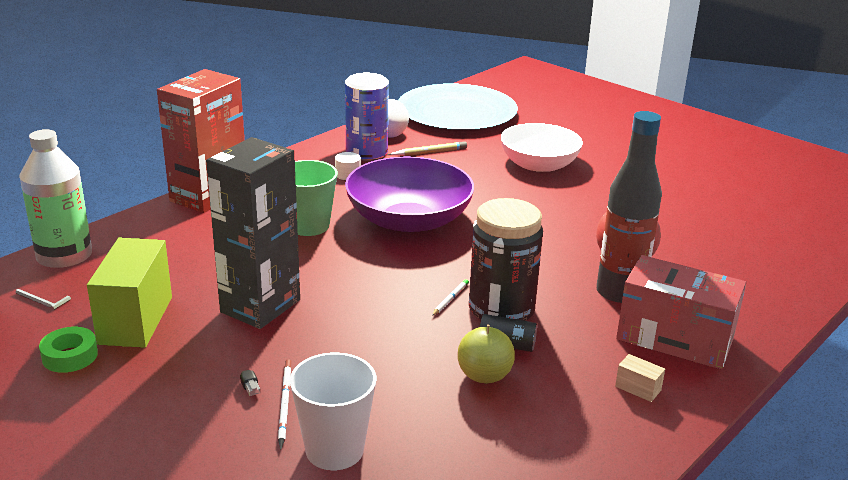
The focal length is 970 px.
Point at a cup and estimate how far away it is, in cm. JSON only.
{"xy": [314, 196], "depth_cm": 125.5}
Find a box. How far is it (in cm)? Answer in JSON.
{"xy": [198, 131], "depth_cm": 128.1}
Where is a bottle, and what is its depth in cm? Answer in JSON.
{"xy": [54, 204], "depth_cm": 116.4}
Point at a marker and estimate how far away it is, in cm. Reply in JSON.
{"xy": [430, 149], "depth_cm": 152.3}
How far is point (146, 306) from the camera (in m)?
1.06
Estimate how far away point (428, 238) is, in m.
1.30
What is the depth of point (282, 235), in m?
1.09
